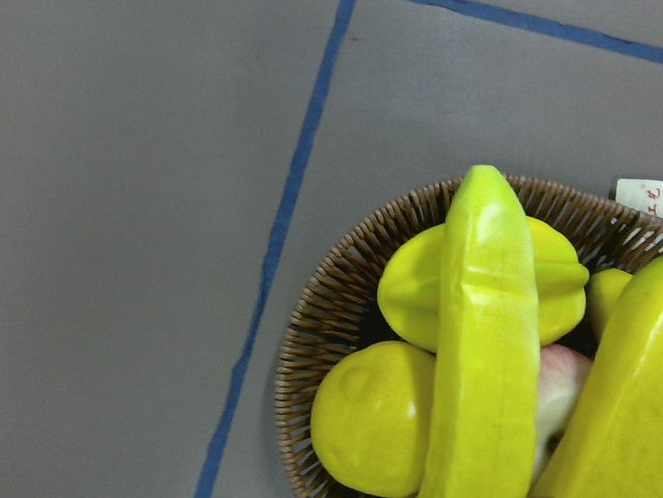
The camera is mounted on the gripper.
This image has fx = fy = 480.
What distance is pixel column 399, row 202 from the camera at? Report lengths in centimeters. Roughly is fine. Roughly 25 centimeters.
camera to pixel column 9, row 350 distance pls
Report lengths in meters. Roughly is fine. It's about 0.30 meters away.
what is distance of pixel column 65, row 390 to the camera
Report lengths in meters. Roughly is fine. Around 0.30 meters.
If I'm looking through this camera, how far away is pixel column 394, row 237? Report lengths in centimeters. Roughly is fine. Its depth is about 27 centimeters.
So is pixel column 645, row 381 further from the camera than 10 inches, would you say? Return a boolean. false
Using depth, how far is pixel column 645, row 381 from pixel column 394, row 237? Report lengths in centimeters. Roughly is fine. 13 centimeters or so.
